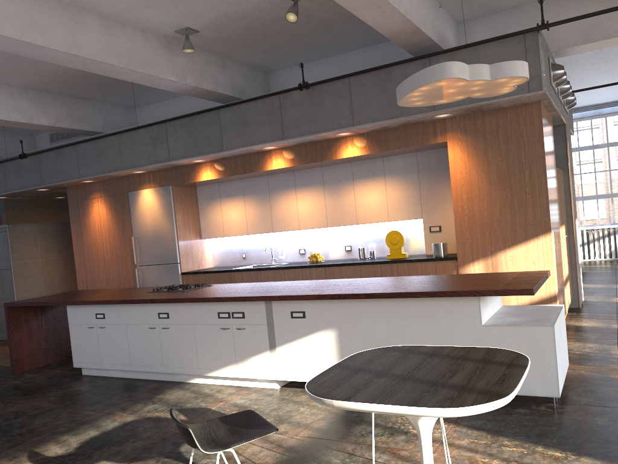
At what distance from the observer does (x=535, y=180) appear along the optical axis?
5982 millimetres

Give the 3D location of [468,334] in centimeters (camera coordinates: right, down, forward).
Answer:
(111, 74, 434)

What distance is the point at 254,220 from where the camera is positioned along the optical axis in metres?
8.48

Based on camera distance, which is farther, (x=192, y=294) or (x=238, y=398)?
(x=192, y=294)

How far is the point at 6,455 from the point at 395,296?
132 inches

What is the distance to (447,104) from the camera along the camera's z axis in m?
5.89

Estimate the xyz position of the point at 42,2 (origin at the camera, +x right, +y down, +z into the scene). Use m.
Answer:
(-2.68, -2.23, 4.94)

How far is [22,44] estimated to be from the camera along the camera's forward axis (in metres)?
4.84

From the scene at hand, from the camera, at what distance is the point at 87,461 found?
3967 mm

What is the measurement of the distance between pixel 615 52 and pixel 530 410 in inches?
285

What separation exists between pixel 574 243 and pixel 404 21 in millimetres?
4497

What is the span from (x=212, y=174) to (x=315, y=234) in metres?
1.83

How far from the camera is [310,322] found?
16.5 feet

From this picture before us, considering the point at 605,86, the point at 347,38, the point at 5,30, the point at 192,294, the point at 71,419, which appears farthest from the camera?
the point at 605,86

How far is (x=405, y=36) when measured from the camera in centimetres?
561

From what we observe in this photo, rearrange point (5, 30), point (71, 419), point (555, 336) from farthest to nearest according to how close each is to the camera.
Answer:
point (71, 419), point (5, 30), point (555, 336)

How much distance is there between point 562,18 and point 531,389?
4448 mm

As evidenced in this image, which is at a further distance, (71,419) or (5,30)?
(71,419)

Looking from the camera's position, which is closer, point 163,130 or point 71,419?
point 71,419

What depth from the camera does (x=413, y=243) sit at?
7.53 meters

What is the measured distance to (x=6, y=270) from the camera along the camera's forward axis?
992cm

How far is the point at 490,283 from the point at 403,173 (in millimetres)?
3092

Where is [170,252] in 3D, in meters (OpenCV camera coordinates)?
(-2.59, 0.14, 8.57)
